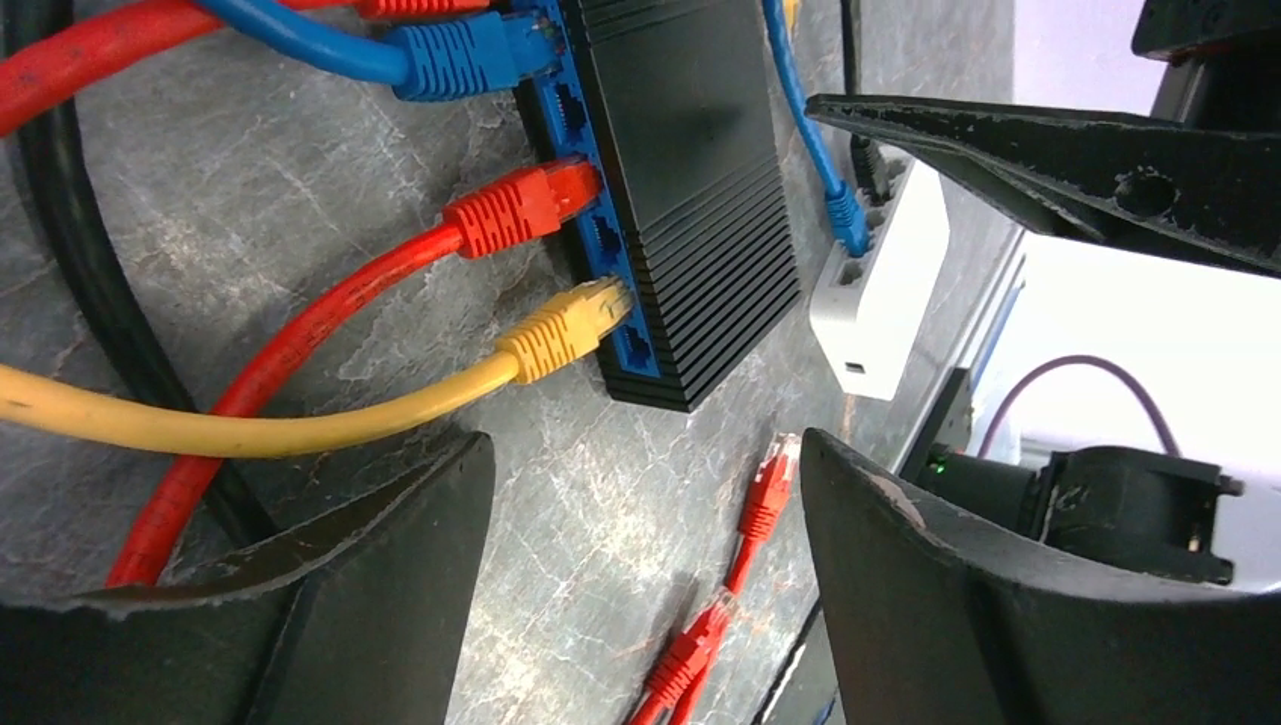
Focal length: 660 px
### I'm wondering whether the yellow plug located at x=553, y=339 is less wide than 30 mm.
yes

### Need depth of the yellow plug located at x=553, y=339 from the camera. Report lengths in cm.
roughly 13.8 cm

